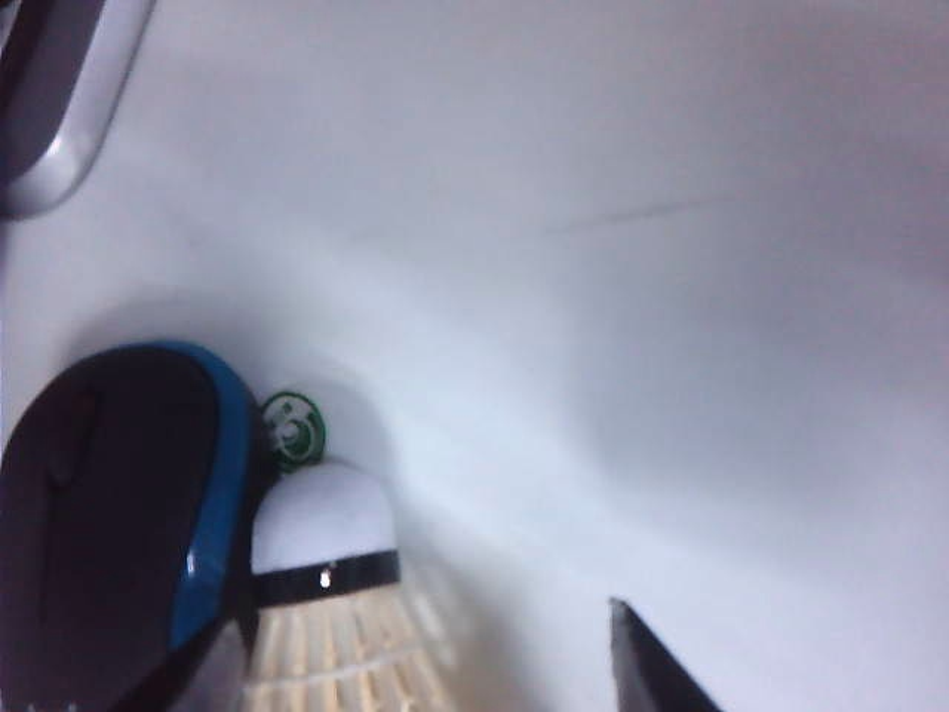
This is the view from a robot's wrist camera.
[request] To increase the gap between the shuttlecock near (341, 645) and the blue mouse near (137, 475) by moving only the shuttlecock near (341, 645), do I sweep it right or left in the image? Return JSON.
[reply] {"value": "right"}
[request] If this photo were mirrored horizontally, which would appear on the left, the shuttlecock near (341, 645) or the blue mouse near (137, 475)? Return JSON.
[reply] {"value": "the shuttlecock"}
